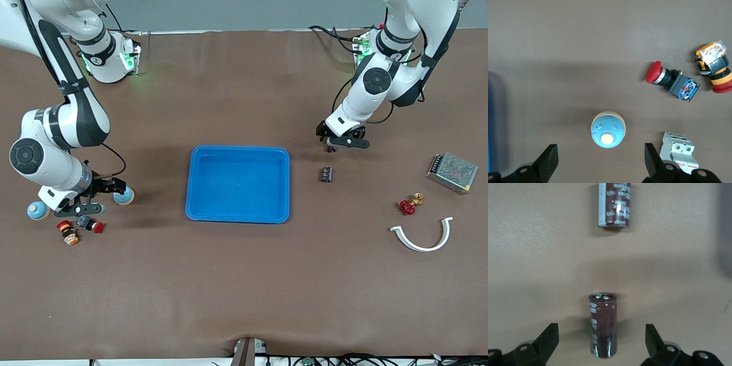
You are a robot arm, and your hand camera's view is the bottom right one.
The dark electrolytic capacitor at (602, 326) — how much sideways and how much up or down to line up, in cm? 0.2 right and 1.6 up
